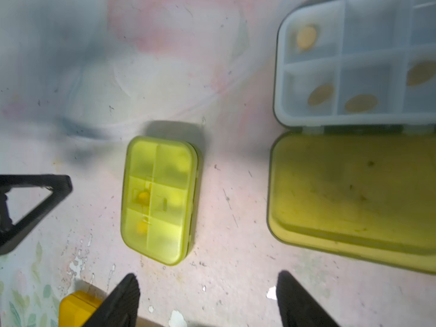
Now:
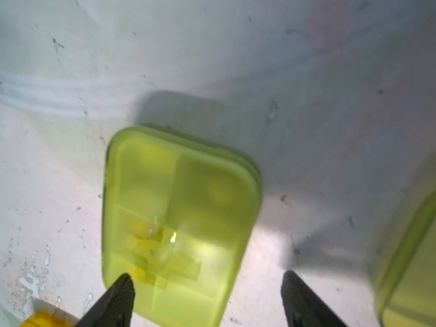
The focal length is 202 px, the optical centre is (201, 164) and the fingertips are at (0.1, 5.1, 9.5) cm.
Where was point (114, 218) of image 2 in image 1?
[129, 186]
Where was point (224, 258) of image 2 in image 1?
[183, 201]
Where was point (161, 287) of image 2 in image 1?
[150, 223]
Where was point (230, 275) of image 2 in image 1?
[186, 210]
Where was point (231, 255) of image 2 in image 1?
[185, 196]
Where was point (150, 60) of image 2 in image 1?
[150, 108]
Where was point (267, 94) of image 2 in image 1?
[200, 114]
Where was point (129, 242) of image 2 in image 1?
[134, 195]
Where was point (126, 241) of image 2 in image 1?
[133, 195]
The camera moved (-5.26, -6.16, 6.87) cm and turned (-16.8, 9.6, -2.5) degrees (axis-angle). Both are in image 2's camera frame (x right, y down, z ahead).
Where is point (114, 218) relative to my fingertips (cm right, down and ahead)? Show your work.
In image 1: (129, 186)
Lens distortion: small
Corrected for the turn = (129, 186) rotated by (16.8, -9.6, 2.5) degrees = (87, 121)
Parallax in y = 121 - 218 = -97 px
Pixels from centre = 121 - 164 = -43 px
Depth = (focal length · move down - pixels from centre · move ahead) / parallax = (202 · (-6.16) - (-43) · 6.87) / (-97) = (-1244.32 - (-295.41)) / (-97) = -948.91 / (-97) = 9.8 cm
Right of the camera ≈ -4.2 cm
Down from the camera ≈ 2.4 cm
From the fingertips = (right, down, depth) - fingertips = (-4.2, 2.4, 9.8) - (0.1, 5.1, 9.5) = (-4.3, -2.7, 0.3) cm
Between the fingers? no
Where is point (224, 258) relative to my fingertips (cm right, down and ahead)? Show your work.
In image 1: (183, 201)
Lens distortion: small
Corrected for the turn = (183, 201) rotated by (16.8, -9.6, 2.5) degrees = (148, 140)
Parallax in y = 140 - 258 = -118 px
Pixels from centre = 140 - 164 = -24 px
Depth = (focal length · move down - pixels from centre · move ahead) / parallax = (202 · (-6.16) - (-24) · 6.87) / (-118) = (-1244.32 - (-164.88)) / (-118) = -1079.44 / (-118) = 9.1 cm
Right of the camera ≈ 1.1 cm
Down from the camera ≈ 4.0 cm
From the fingertips = (right, down, depth) - fingertips = (1.1, 4.0, 9.1) - (0.1, 5.1, 9.5) = (1.0, -1.1, -0.4) cm
Between the fingers? maybe
